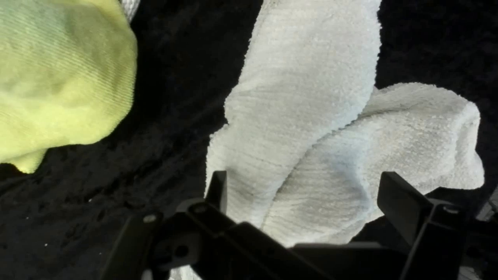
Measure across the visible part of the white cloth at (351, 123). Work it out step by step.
Physical size ≈ 15.8 cm
Endpoints: (228, 123), (478, 123)
Apparent size = 478 - 228 = 250 px
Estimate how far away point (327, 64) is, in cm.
16.1
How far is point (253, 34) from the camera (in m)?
0.198
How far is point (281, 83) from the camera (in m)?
0.164
